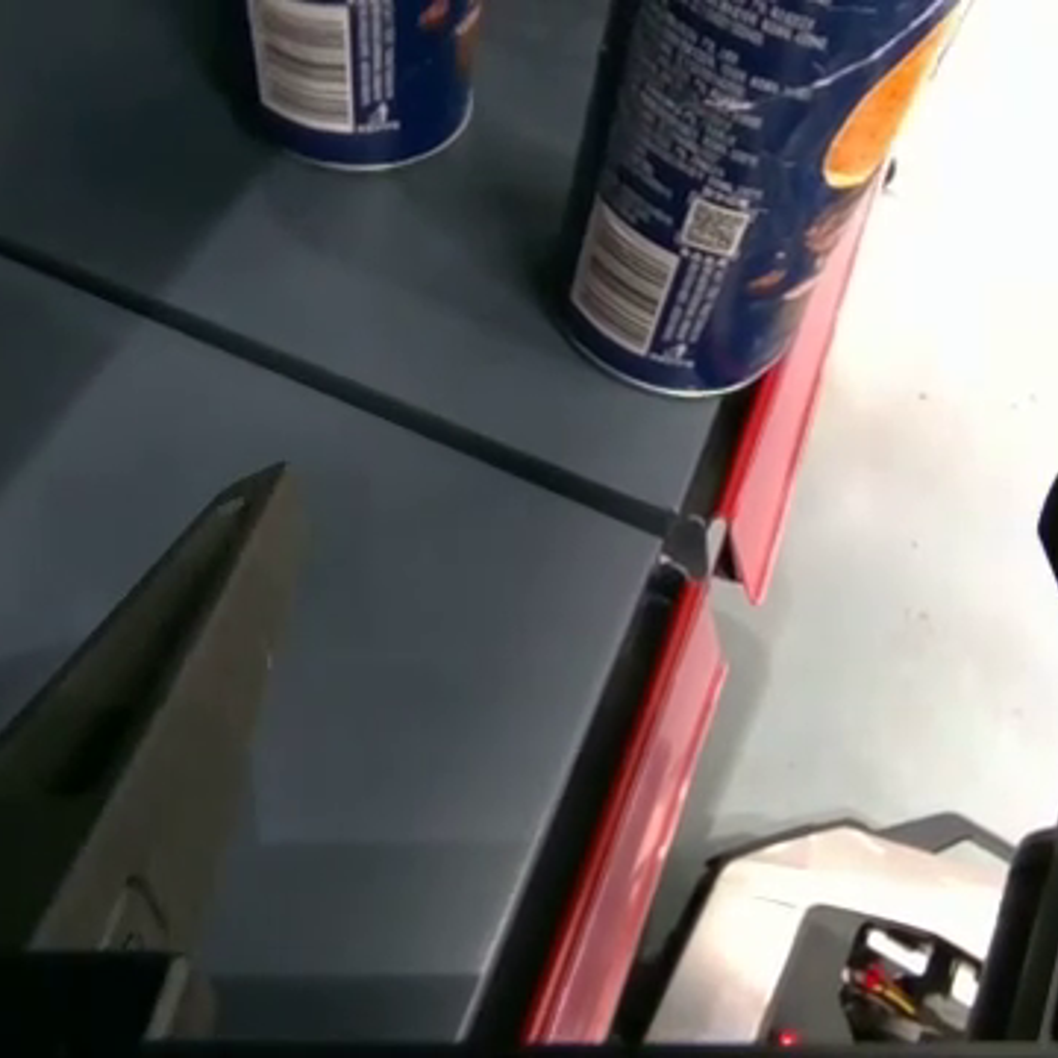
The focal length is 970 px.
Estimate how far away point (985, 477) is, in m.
1.264
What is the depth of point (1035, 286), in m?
1.451
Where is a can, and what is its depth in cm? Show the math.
Pixel: (362, 60)
Endpoints: (257, 85), (468, 85)
Span in the image = 468 − 257 = 211 px
Actual span ≈ 5.5 cm
Depth = focal length × actual span ÷ span in the image = 970 × 5.5 ÷ 211 = 25.3 cm
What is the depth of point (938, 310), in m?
1.392
